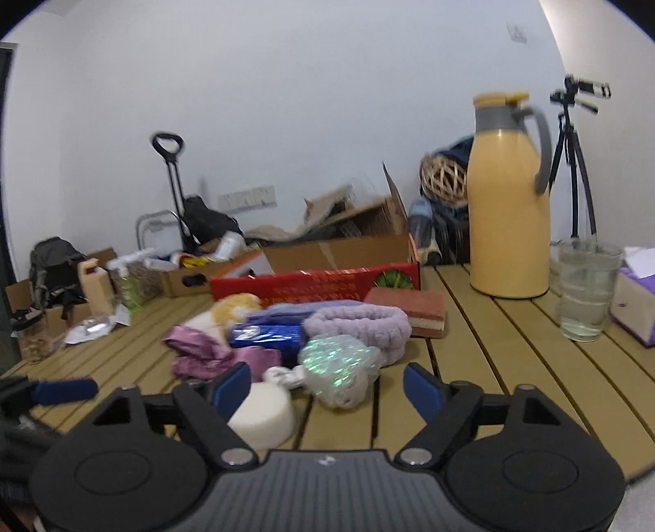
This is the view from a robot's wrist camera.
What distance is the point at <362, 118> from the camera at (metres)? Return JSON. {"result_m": 1.015}
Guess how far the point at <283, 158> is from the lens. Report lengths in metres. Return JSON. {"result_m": 1.110}
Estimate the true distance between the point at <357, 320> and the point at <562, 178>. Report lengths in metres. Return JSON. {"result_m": 1.253}
